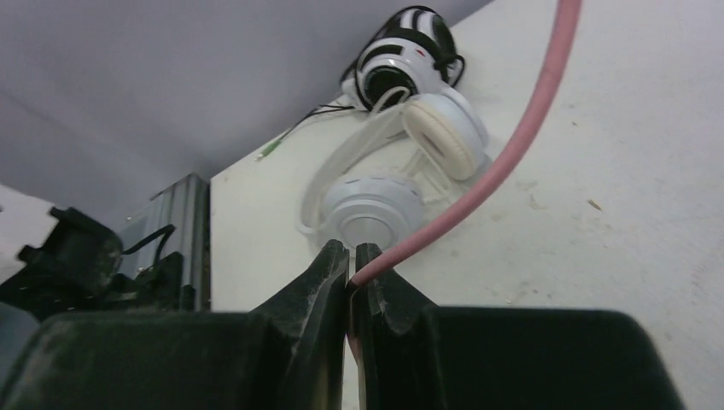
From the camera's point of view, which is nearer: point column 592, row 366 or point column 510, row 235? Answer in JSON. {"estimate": "point column 592, row 366"}
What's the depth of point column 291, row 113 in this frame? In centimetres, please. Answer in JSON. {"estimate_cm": 61.5}
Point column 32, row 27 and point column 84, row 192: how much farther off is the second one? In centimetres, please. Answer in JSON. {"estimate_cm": 14.0}
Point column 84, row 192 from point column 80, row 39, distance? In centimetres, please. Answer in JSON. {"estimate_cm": 24.4}
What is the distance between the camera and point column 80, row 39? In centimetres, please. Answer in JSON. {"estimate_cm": 47.6}
